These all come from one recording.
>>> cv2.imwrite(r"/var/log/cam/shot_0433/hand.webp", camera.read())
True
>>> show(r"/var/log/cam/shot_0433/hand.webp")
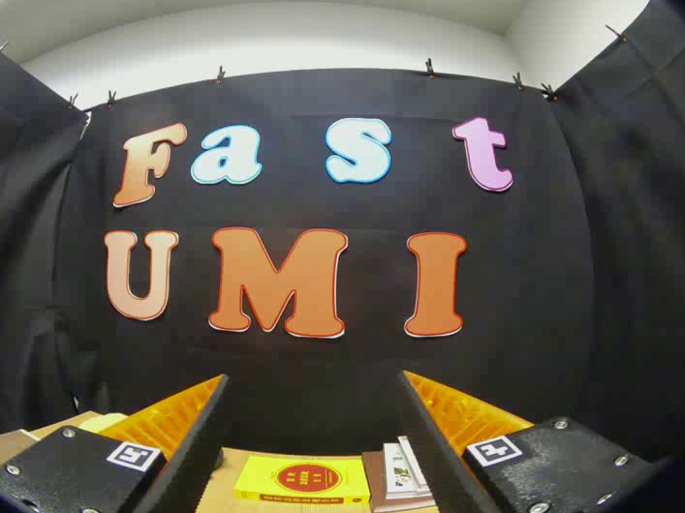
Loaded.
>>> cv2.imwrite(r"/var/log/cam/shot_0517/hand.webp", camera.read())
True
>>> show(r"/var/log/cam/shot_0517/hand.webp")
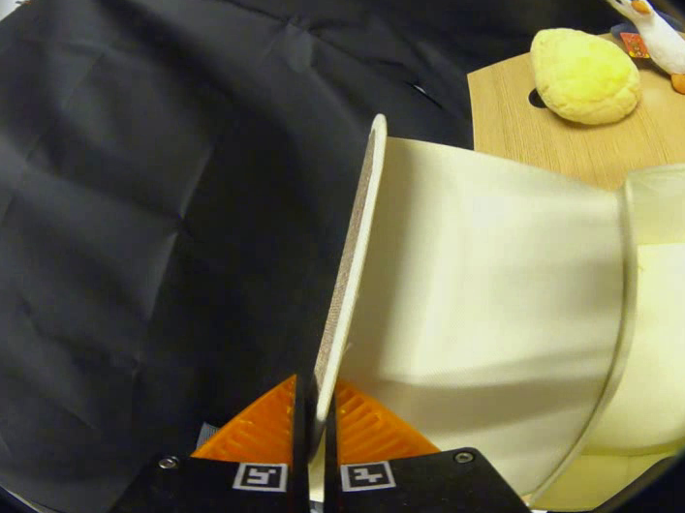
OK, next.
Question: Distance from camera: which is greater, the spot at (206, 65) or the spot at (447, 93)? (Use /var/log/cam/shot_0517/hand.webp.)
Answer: The spot at (447, 93)

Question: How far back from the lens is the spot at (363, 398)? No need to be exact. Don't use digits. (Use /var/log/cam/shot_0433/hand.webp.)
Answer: Seventy-three centimetres

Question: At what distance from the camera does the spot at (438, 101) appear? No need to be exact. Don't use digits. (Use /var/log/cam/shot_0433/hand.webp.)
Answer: Ninety-one centimetres

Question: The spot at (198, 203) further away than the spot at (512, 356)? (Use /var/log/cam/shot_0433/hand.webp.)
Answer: Yes

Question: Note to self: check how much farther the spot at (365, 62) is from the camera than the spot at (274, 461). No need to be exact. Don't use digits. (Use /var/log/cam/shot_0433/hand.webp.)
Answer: Fifty-five centimetres

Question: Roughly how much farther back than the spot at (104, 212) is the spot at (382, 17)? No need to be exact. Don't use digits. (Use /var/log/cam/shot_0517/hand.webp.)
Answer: Seven centimetres

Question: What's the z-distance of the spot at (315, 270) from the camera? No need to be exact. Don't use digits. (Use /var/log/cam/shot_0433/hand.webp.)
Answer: Seventy-nine centimetres

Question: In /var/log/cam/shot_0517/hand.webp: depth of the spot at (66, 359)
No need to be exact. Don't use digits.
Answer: Forty-three centimetres

